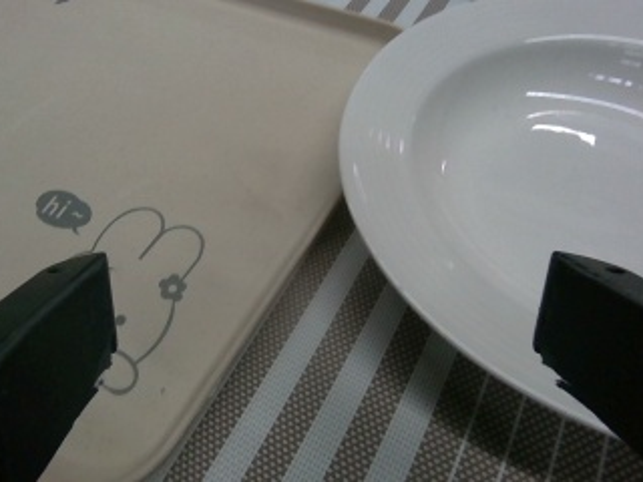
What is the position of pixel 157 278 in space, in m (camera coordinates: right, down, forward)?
(-0.068, 0.015, 0.175)

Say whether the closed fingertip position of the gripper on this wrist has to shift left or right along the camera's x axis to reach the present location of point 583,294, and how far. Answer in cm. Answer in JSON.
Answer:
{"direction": "right", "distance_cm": 5.0}

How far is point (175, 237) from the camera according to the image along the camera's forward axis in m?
0.19

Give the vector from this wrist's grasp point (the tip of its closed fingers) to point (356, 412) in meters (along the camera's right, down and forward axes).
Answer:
(0.013, 0.051, 0.039)

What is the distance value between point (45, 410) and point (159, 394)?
93 millimetres

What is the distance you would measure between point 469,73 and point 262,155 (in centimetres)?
10.4

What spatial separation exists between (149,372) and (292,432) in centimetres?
5.6

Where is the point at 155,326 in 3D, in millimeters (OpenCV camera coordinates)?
(-65, 33, 164)

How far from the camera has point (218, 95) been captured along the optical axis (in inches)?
9.19

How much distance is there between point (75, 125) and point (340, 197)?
14.8 centimetres

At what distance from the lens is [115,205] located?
19.4cm

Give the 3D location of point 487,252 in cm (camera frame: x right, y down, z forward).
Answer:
(6.6, 0.4, 18.1)

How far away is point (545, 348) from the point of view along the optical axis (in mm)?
95

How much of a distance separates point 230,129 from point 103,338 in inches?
6.21

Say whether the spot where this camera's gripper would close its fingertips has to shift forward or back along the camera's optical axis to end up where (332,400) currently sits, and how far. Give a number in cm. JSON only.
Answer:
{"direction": "forward", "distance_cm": 4.1}

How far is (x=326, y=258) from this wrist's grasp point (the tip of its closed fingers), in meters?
0.07

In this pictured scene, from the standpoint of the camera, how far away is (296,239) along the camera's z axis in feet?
0.61

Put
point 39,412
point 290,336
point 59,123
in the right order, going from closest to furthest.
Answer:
point 39,412, point 290,336, point 59,123

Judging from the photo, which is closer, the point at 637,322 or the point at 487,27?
the point at 637,322

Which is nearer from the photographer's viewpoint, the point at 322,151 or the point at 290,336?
the point at 290,336

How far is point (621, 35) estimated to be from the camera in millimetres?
215

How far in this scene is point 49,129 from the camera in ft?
0.72

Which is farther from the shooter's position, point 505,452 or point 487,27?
point 487,27

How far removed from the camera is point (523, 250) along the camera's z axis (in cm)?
18.2

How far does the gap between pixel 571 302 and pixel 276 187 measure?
0.14 meters

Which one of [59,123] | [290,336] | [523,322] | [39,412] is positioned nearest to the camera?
[39,412]

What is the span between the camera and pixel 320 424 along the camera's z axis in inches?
5.88
